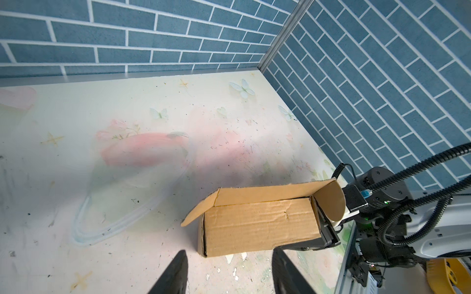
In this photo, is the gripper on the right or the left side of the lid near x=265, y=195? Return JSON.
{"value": "left"}
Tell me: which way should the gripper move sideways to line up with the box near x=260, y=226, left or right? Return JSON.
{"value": "right"}
